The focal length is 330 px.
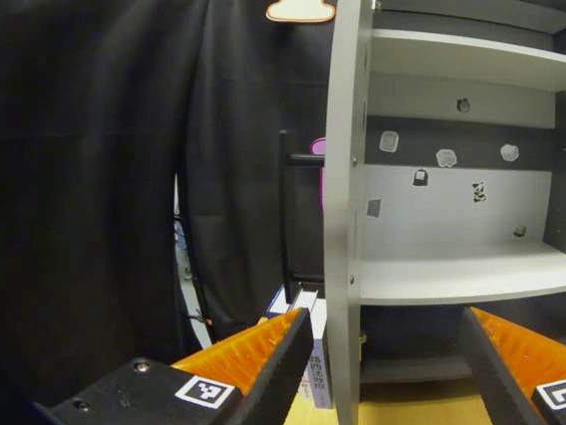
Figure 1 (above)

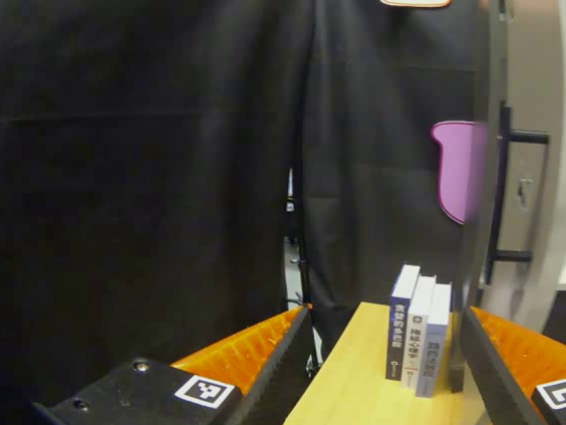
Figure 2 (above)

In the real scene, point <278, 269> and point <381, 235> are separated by 11.1 inches, point to point.
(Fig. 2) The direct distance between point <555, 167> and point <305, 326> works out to 6.5 inches.
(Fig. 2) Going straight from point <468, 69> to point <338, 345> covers 32.7 inches.
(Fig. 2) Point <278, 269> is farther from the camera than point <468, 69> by 8.3 inches.
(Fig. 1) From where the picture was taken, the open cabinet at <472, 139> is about 23.4 inches away.
